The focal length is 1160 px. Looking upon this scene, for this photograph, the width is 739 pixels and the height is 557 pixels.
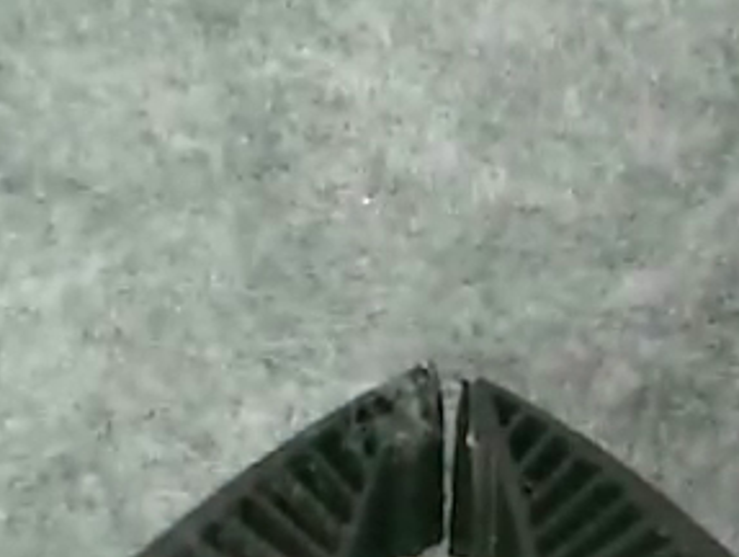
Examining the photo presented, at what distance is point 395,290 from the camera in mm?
148

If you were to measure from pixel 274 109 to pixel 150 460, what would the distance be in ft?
0.148

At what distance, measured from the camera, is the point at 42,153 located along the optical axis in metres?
0.147

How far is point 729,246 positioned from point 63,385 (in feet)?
0.281

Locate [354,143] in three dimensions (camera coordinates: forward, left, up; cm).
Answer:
(15.0, 0.2, 1.7)

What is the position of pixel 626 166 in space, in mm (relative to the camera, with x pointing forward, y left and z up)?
(152, -34, 15)

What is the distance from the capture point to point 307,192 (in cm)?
14.9

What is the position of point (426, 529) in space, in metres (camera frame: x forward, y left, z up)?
(0.123, -0.006, -0.026)

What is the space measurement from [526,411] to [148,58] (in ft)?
0.216

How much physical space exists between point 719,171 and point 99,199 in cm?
8.0

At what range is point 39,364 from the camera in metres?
0.144

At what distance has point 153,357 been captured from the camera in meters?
0.145

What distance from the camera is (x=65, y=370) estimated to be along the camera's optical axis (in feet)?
0.472

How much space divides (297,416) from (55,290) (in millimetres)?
32

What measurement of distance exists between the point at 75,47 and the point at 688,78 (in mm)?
79

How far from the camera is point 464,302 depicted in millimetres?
148

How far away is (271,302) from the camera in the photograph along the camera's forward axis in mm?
147

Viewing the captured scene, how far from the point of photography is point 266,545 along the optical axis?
0.103m
